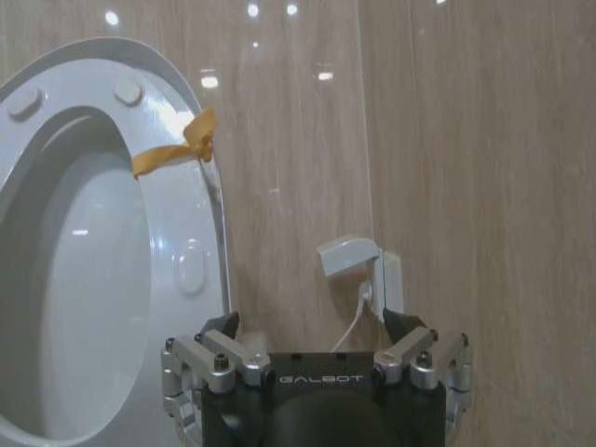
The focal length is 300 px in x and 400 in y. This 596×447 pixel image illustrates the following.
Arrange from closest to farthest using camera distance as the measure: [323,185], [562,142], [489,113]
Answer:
[562,142] < [489,113] < [323,185]

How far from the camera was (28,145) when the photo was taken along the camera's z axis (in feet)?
1.229

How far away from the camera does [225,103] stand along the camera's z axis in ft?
2.258

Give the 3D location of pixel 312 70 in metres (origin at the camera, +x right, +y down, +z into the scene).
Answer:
(0.026, -0.274, 0.700)

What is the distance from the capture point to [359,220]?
26.87 inches

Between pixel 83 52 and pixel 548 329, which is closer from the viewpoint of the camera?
pixel 548 329

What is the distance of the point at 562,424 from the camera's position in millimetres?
273

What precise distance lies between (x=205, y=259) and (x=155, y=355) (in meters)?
0.092

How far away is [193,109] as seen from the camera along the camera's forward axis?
1.338 feet

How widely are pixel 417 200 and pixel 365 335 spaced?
0.863 feet

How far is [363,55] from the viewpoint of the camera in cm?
70.3

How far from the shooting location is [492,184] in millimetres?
341

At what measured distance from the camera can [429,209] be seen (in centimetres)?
47.0

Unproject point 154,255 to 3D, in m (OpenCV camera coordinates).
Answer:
(-0.166, 0.025, 0.337)

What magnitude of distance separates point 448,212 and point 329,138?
33.3 cm

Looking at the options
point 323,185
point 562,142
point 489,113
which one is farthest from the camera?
point 323,185

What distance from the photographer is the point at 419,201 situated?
49.6 centimetres

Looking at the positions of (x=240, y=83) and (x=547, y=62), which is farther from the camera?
(x=240, y=83)

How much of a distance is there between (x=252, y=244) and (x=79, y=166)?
338 millimetres

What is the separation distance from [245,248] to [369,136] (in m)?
0.339

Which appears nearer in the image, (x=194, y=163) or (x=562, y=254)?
(x=562, y=254)

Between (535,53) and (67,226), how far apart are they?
574mm

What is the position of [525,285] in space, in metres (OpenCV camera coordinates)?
(0.229, 0.045, 0.302)
